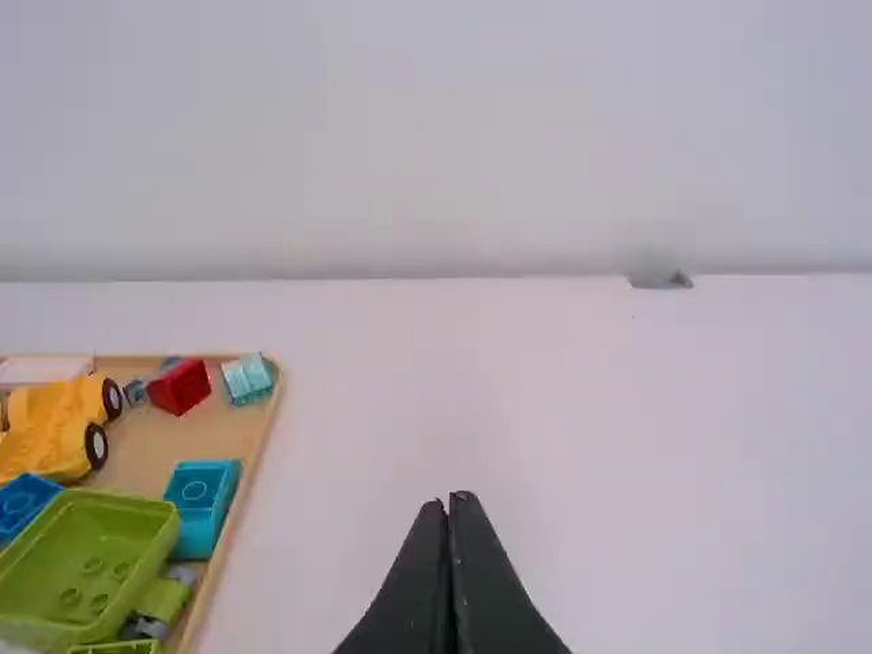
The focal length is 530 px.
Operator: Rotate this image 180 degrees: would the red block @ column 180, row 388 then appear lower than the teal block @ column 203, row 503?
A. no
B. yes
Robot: B
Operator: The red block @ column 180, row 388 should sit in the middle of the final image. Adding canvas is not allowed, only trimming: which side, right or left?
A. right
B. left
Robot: A
